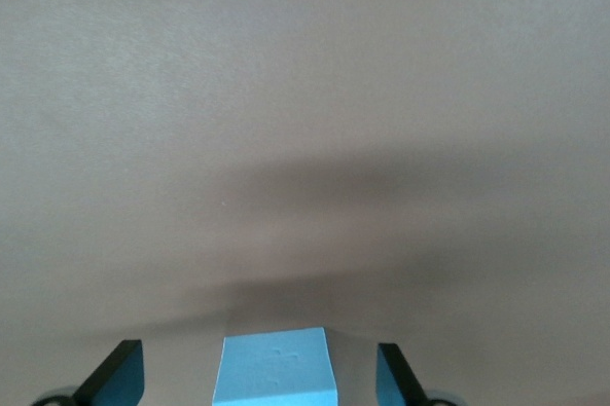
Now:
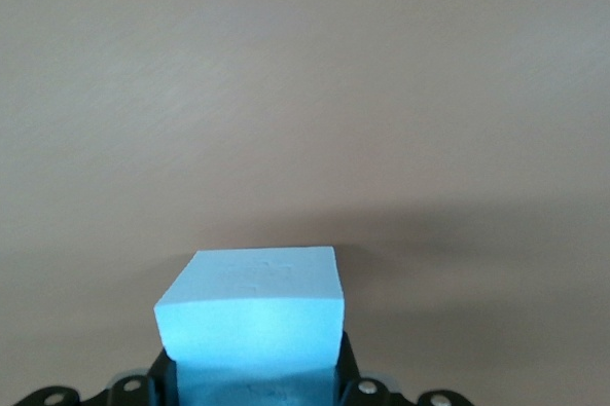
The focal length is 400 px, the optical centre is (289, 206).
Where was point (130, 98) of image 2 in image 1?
[185, 142]
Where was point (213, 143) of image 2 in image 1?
[264, 179]
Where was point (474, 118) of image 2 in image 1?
[490, 146]
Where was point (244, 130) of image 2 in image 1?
[291, 165]
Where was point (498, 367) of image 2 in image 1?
[507, 348]
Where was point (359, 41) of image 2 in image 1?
[391, 83]
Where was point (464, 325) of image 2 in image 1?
[480, 317]
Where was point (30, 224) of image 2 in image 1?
[99, 259]
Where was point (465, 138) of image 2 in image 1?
[482, 163]
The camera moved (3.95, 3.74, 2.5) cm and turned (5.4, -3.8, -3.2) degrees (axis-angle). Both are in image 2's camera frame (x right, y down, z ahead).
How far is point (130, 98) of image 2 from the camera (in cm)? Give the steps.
Same point in image 1: (185, 142)
Lens distortion: small
Corrected for the turn = (185, 142) rotated by (-5.4, 3.8, 3.2) degrees = (216, 176)
Parallax in x = 216 - 130 = 86 px
Pixels from centre = 216 - 289 = -73 px
Depth = (focal length * move right - pixels from centre * move ahead) / parallax = (400 * 3.95 - (-73) * 2.5) / 86 = (1580 - (-182.5)) / 86 = 1762.5 / 86 = 20.5 cm
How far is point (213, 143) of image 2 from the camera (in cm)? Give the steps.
Same point in image 1: (264, 179)
Lens distortion: small
Corrected for the turn = (264, 179) rotated by (-5.4, 3.8, 3.2) degrees = (291, 216)
Parallax in x = 291 - 213 = 78 px
Pixels from centre = 291 - 289 = 2 px
Depth = (focal length * move right - pixels from centre * move ahead) / parallax = (400 * 3.95 - 2 * 2.5) / 78 = (1580 - 5) / 78 = 1575 / 78 = 20.2 cm
